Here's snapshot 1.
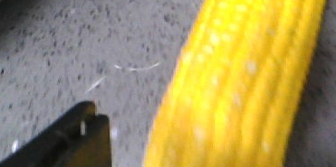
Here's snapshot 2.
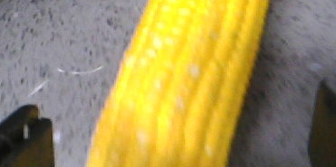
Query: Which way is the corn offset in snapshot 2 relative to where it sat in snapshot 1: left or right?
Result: left
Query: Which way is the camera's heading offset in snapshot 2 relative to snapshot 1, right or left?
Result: right
